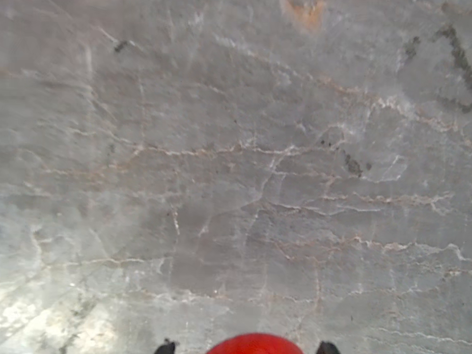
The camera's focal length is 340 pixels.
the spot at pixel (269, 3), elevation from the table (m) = 0.000
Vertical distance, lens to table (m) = 0.141
